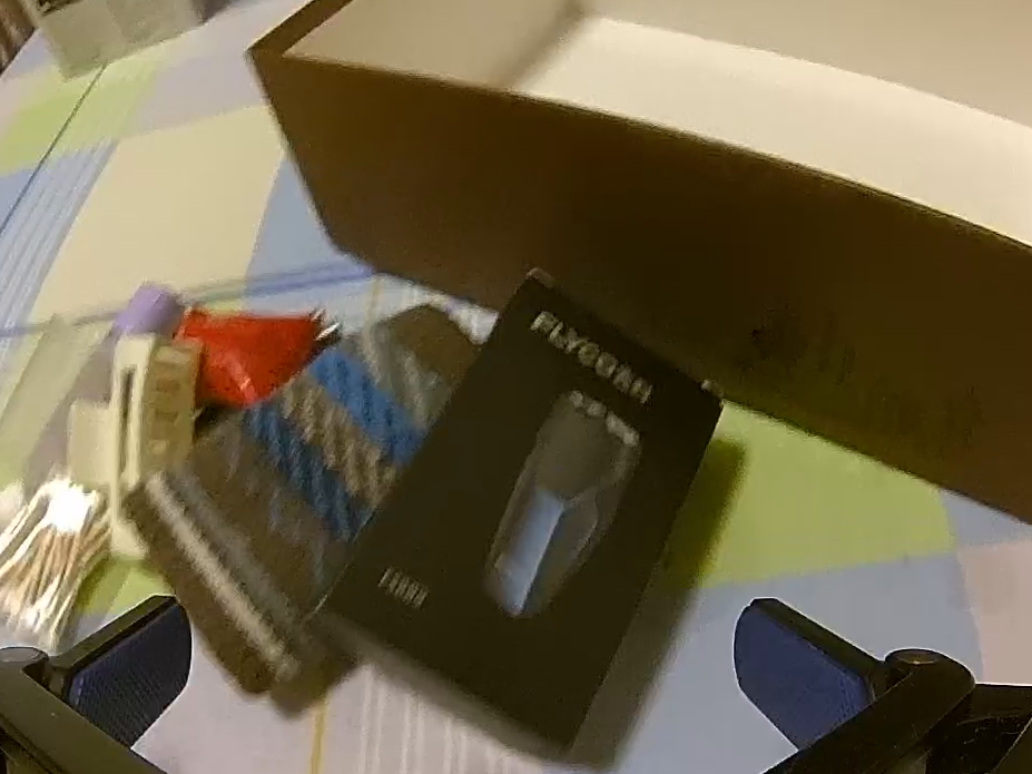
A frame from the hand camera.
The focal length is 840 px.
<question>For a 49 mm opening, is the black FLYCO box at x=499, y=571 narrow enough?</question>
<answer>No.</answer>
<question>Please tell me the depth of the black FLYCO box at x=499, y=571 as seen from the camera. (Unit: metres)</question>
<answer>0.215 m.</answer>
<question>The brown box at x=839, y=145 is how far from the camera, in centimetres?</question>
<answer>37.4 cm.</answer>
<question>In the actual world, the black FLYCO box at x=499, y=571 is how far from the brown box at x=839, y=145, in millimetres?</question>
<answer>297 mm.</answer>
